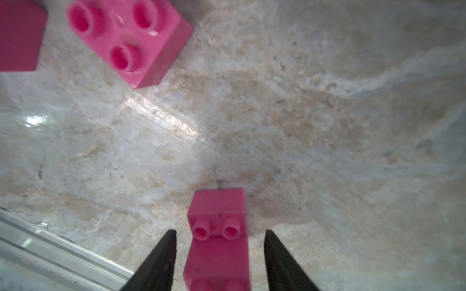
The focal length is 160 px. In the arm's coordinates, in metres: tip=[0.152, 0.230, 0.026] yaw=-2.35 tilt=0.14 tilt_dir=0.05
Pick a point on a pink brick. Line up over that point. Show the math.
Pink brick: at (216, 212)
Spot straight below the gripper: (224, 238)
Offset right in the picture ≈ -0.003 m
Offset up in the picture ≈ 0.021 m
Picture right, in the arm's axes = (cos(yaw), sin(yaw)) = (cos(-2.35), sin(-2.35)) = (-0.703, -0.711)
Picture up, in the arm's axes = (-sin(yaw), cos(yaw)) = (0.711, -0.703)
Move = offset right × picture right + offset up × picture up = -0.003 × (-0.703, -0.711) + 0.021 × (0.711, -0.703) = (0.017, -0.013) m
Goal = tip + move = (0.152, 0.230) + (0.017, -0.013) = (0.169, 0.217) m
Distance to move = √(0.017² + (-0.013)²) = 0.021 m
Already lined up (within 0.02 m)? 0.021 ≥ 0.02, so no
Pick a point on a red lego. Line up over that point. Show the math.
Red lego: at (138, 33)
Spot straight below the gripper: (224, 238)
Offset right in the picture ≈ -0.031 m
Offset up in the picture ≈ 0.095 m
Picture right, in the arm's axes = (cos(yaw), sin(yaw)) = (cos(-2.35), sin(-2.35)) = (-0.703, -0.711)
Picture up, in the arm's axes = (-sin(yaw), cos(yaw)) = (0.711, -0.703)
Move = offset right × picture right + offset up × picture up = -0.031 × (-0.703, -0.711) + 0.095 × (0.711, -0.703) = (0.089, -0.045) m
Goal = tip + move = (0.152, 0.230) + (0.089, -0.045) = (0.241, 0.185) m
Distance to move = √(0.089² + (-0.045)²) = 0.100 m
Already lined up (within 0.02 m)? 0.100 ≥ 0.02, so no
